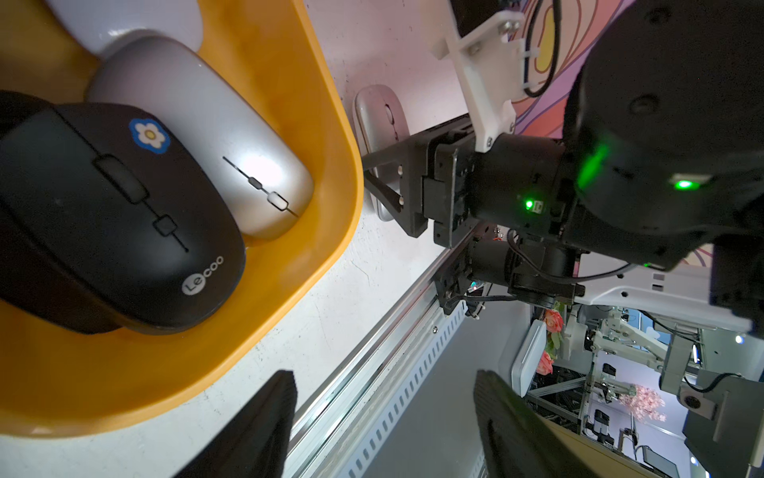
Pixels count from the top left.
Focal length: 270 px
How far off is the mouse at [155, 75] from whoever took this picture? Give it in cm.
11.6
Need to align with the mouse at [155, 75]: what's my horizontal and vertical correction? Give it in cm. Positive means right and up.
-9.9, 9.4
